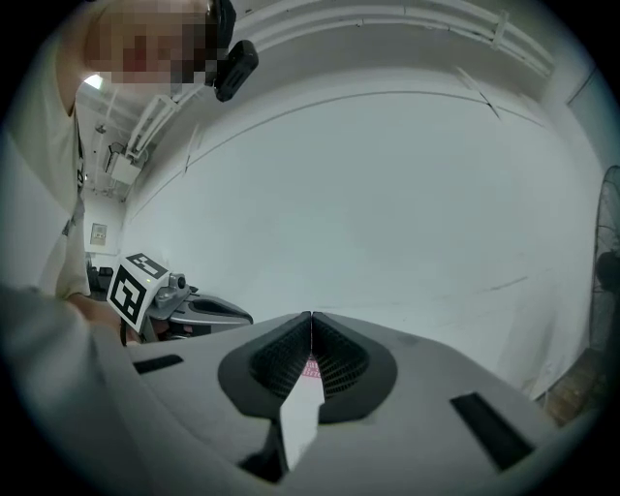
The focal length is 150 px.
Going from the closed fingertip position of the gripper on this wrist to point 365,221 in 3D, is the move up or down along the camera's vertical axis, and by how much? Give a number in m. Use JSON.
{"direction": "up", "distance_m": 0.143}

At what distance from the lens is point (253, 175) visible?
0.743m

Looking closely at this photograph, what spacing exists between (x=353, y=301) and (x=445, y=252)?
1.300ft

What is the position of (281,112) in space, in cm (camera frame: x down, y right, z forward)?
(-86.9, -19.9, 75.8)

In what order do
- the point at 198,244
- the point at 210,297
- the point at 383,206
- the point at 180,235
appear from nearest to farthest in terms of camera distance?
the point at 210,297, the point at 383,206, the point at 198,244, the point at 180,235

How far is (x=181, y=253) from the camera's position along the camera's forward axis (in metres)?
0.901

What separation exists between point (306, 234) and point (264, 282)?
28.9 cm

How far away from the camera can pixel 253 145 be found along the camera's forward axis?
0.783m

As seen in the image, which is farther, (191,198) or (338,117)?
(191,198)

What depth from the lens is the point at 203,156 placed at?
3.196ft

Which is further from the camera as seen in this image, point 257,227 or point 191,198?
point 191,198

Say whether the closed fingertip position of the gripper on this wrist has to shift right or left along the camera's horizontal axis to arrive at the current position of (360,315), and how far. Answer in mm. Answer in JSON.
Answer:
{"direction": "right", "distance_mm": 191}

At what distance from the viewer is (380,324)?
0.474 metres

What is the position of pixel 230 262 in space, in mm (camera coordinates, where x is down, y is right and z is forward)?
(92, -437, 721)

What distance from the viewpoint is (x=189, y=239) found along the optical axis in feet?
2.880

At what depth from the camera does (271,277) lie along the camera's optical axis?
63.2 cm

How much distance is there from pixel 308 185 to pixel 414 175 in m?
0.454

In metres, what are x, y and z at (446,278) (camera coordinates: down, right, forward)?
(0.124, 0.495, 0.419)

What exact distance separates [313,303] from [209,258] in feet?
2.227

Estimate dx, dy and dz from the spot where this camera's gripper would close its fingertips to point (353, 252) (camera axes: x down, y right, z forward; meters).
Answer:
(-0.025, 0.163, 0.432)

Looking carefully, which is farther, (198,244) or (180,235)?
(180,235)

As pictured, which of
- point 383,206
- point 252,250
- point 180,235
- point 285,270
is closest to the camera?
point 383,206

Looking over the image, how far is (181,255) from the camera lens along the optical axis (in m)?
0.899

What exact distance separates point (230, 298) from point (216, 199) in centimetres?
62.2

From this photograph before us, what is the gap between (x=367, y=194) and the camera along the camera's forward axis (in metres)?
0.546

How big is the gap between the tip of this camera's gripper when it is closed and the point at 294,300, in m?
0.518

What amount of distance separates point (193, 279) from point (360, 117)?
1404 millimetres
